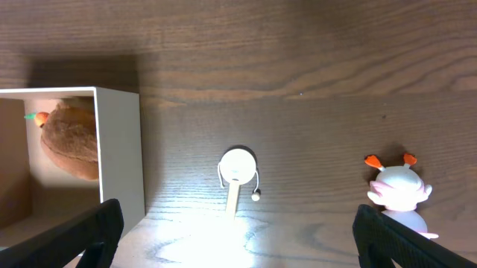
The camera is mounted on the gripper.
Q: Looking at the gripper, is the white toy @ [399, 190] off to its left or its right?
(A) right (B) left
A: A
Q: Left of the end effector or right of it, where's the box @ [45, 196]?
(A) left (B) right
A: A
Q: Does the plush toy @ [68, 141] lie on the left-hand or right-hand side of the gripper?
(A) right (B) left
A: B
Q: how far forward along the approach axis is the box @ [45, 196] relative to the finger tips
(A) 0.383 m (B) 0.223 m
A: B
Q: How far off is the plush toy @ [68, 141] from whoever took this picture?
(A) 1.248 m (B) 0.586 m (C) 0.275 m
A: C
